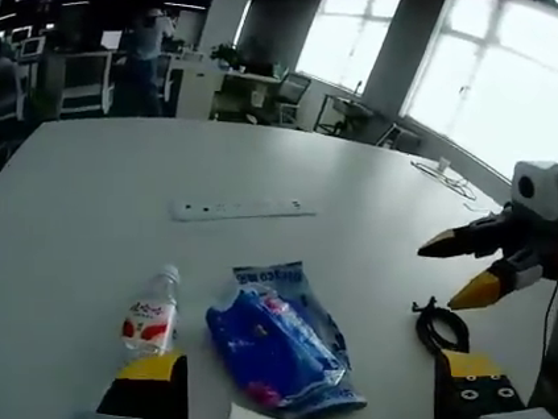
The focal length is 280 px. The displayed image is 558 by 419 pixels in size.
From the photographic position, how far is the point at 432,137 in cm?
235.1

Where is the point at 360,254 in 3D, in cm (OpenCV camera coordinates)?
(15.2, 8.4, 49.8)

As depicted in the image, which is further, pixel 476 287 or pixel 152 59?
pixel 152 59

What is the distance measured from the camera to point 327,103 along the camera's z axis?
3148 mm

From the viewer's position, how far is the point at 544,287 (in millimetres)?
611

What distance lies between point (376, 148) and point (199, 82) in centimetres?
227.6

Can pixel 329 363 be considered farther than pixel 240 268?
No

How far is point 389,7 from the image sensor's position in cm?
265.5

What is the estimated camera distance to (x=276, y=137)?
0.992 metres

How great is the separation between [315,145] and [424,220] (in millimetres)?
503

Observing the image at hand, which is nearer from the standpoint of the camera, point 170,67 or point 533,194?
point 533,194

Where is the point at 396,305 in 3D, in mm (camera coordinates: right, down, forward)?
(188, 153, 400)

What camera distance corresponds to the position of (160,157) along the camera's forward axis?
2.052 ft

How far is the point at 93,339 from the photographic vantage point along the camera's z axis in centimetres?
22.8

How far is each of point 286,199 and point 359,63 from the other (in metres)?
3.367

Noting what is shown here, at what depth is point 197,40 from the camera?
5.031 meters

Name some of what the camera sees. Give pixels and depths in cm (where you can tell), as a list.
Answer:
- coiled black cable (442,328)
- white table (53,225)
- small water bottle (149,324)
- white power strip (240,208): 52.3 cm
- blue plastic pack (277,351): 25.1 cm

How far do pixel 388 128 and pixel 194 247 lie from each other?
54.68 inches
